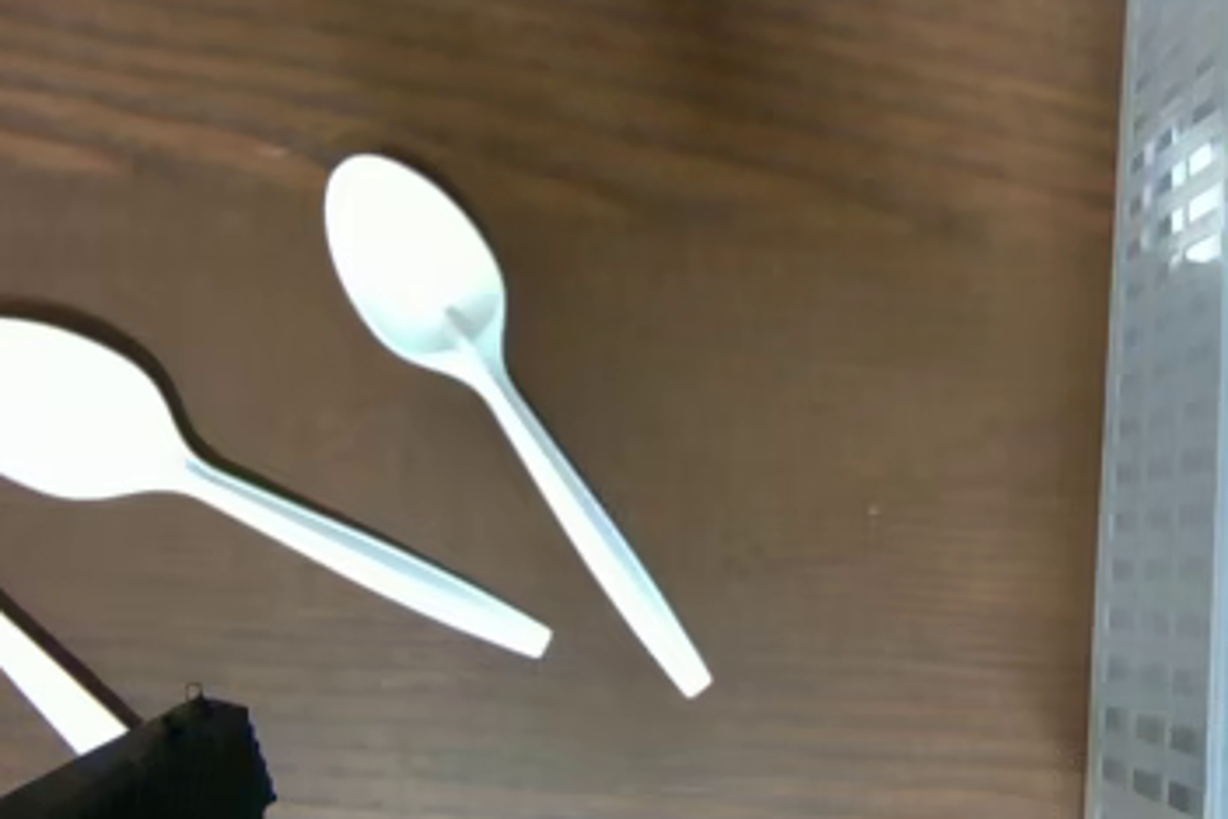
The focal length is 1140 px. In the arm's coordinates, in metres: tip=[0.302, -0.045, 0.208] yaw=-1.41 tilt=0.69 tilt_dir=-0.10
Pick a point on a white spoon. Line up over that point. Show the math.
White spoon: pixel (411, 253)
Going straight down, the gripper lands at: (608, 649)
Gap right in the picture ≈ -0.058 m
Gap up in the picture ≈ 0.105 m
Picture right, in the arm's axes = (cos(yaw), sin(yaw)) = (cos(-1.41), sin(-1.41)) = (0.160, -0.987)
Picture up, in the arm's axes = (-sin(yaw), cos(yaw)) = (0.987, 0.160)
Move = gap right × picture right + gap up × picture up = -0.058 × (0.160, -0.987) + 0.105 × (0.987, 0.160) = (0.094, 0.074) m
Target = tip + move = (0.302, -0.045) + (0.094, 0.074) = (0.396, 0.029) m
Length of the move = √(0.094² + 0.074²) = 0.120 m
Lined up before the move (within 0.02 m)? 0.120 ≥ 0.02, so no
